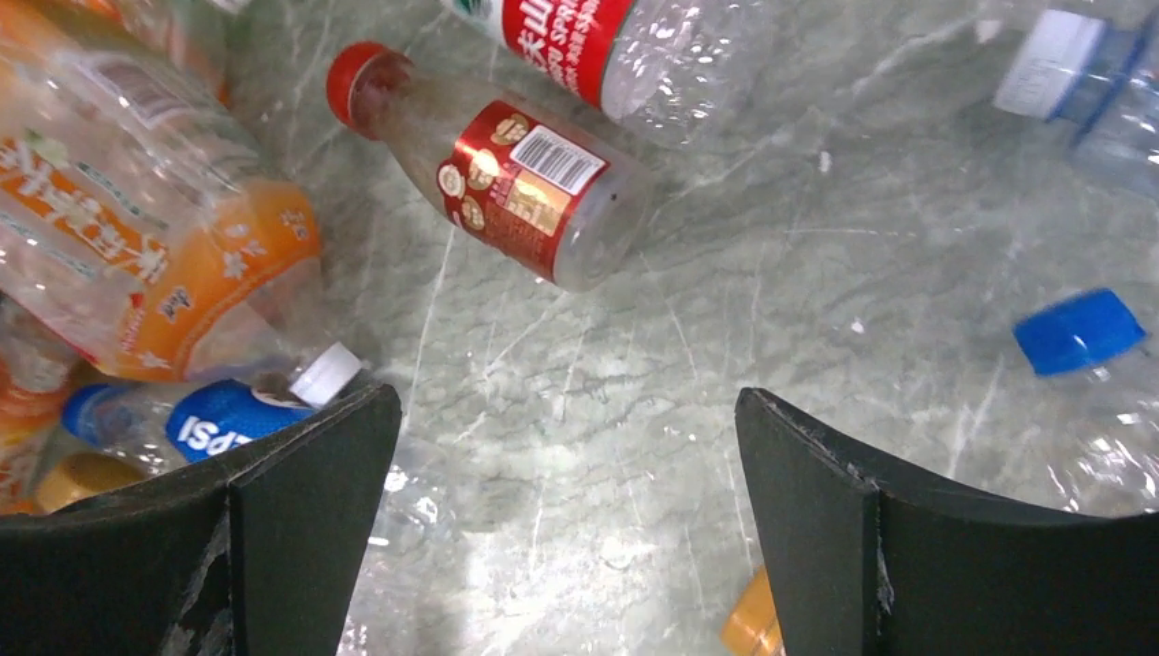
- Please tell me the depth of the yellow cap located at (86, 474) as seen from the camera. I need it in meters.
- 0.300 m.
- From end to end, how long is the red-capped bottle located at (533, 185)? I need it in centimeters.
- 14.9 cm.
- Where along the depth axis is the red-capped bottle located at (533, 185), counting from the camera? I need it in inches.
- 8.3 in.
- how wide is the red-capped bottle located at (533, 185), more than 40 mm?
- Yes.
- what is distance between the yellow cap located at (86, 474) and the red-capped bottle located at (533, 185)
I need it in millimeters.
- 283 mm.
